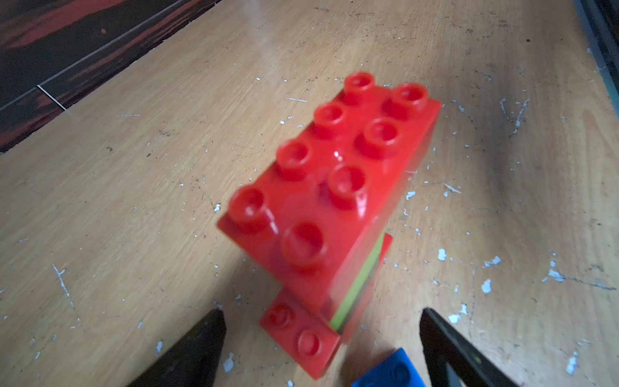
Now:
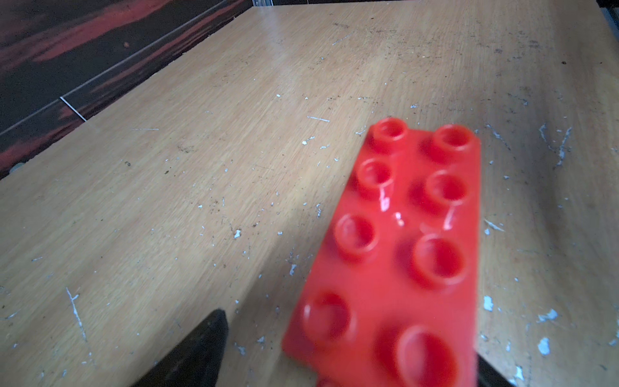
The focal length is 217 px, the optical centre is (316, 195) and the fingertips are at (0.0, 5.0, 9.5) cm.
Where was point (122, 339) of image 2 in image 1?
[108, 305]
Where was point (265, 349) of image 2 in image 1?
[241, 304]
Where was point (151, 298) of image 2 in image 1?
[135, 269]
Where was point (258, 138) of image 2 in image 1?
[238, 120]
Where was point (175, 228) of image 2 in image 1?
[157, 205]
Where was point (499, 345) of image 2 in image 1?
[449, 288]
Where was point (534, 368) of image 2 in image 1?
[477, 304]
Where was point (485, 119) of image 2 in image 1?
[452, 95]
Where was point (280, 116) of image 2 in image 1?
[260, 98]
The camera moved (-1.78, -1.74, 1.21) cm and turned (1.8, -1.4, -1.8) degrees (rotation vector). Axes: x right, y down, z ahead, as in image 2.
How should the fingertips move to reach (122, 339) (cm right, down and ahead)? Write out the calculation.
Same point in image 1: (108, 305)
Lens distortion: small
Corrected for the turn = (108, 305) rotated by (-1.8, 1.4, 1.8) degrees = (111, 305)
Parallax in y = 305 − 339 = -34 px
Pixels from centre = 305 − 195 = 110 px
Depth = (focal length × move down − pixels from centre × move ahead) / parallax = (217 × (-1.74) − 110 × 1.21) / (-34) = (-377.58 − 133.1) / (-34) = -510.68 / (-34) = 15.0 cm
Right of the camera ≈ -13.5 cm
Down from the camera ≈ 9.3 cm
From the fingertips = (right, down, depth) − fingertips = (-13.5, 9.3, 15.0) − (0.0, 5.0, 9.5) = (-13.5, 4.3, 5.5) cm
If I closed now, would that point be between the fingertips? no
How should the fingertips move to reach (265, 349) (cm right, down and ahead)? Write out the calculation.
Same point in image 1: (241, 304)
Lens distortion: small
Corrected for the turn = (241, 304) rotated by (-1.8, 1.4, 1.8) degrees = (242, 309)
Parallax in y = 309 − 349 = -40 px
Pixels from centre = 309 − 195 = 114 px
Depth = (focal length × move down − pixels from centre × move ahead) / parallax = (217 × (-1.74) − 114 × 1.21) / (-40) = (-377.58 − 137.94) / (-40) = -515.52 / (-40) = 12.9 cm
Right of the camera ≈ -3.1 cm
Down from the camera ≈ 8.6 cm
From the fingertips = (right, down, depth) − fingertips = (-3.1, 8.6, 12.9) − (0.0, 5.0, 9.5) = (-3.1, 3.6, 3.4) cm
If I closed now, would that point be between the fingertips? no
